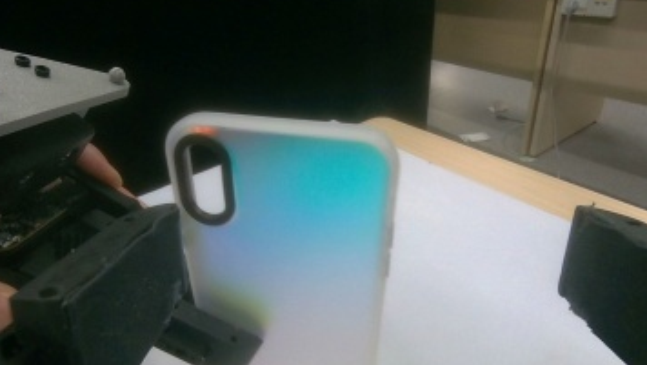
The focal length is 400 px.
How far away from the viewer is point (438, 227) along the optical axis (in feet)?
1.227

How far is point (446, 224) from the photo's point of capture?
1.241 feet

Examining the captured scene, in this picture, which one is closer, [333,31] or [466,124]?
[333,31]

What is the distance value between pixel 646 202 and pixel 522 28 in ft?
2.561

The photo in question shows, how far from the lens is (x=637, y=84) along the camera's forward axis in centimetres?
129.3

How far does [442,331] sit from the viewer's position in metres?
0.276

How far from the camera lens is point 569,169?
1.572 metres

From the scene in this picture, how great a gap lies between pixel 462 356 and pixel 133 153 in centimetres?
90.8

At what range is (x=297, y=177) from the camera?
122mm

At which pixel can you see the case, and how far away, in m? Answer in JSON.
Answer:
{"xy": [304, 273], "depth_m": 0.140}

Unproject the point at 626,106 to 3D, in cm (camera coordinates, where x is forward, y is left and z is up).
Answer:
(201.2, -158.0, 39.9)

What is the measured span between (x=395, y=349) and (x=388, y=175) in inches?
7.61

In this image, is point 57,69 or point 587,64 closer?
point 57,69

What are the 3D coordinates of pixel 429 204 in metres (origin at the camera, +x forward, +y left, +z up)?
(0.407, -0.111, -0.023)

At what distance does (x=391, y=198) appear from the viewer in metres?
0.122

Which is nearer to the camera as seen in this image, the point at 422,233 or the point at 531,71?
the point at 422,233

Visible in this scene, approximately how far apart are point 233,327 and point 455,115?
2164 mm

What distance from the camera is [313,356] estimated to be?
0.157 m
